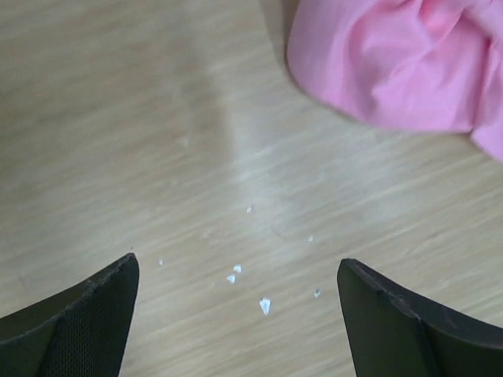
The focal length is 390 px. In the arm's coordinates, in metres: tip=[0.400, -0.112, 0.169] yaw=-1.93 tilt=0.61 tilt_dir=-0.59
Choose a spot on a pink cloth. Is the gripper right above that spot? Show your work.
Pink cloth: at (457, 54)
Spot straight below the gripper: (210, 182)
Error right in the image ≈ 0.163 m
Error up in the image ≈ 0.091 m
Image right, in the arm's axes = (cos(yaw), sin(yaw)) = (cos(-1.93), sin(-1.93)) = (-0.352, -0.936)
Image up, in the arm's axes = (-sin(yaw), cos(yaw)) = (0.936, -0.352)
Move = error right * image right + error up * image up = 0.163 * (-0.352, -0.936) + 0.091 * (0.936, -0.352) = (0.028, -0.185) m
Goal = tip + move = (0.400, -0.112) + (0.028, -0.185) = (0.428, -0.297) m
Distance to move = sqrt(0.028^2 + (-0.185)^2) = 0.187 m
Lined up (within 0.02 m)? 0.187 >= 0.02, so no
